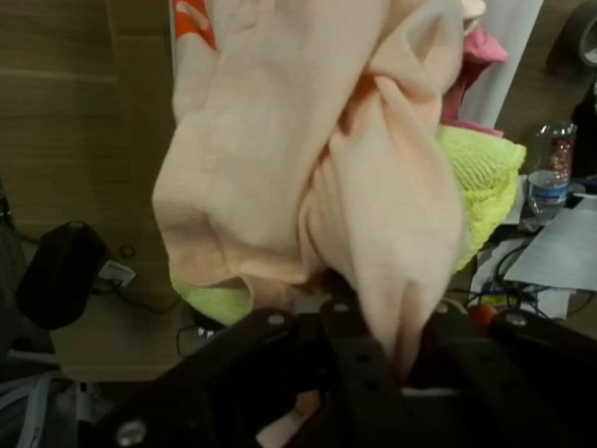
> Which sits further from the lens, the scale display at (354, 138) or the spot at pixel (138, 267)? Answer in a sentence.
I'd need a view that shows the scale display, and this one doesn't.
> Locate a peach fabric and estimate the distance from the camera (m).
(267, 143), 0.131 m
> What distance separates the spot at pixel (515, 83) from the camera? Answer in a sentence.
The distance from the camera to the spot at pixel (515, 83) is 0.761 m.
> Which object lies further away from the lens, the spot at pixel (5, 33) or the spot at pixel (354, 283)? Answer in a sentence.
Of the spot at pixel (5, 33) and the spot at pixel (354, 283), the camera is farther from the spot at pixel (5, 33).
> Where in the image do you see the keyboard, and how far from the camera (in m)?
This photo doesn't show any keyboard.
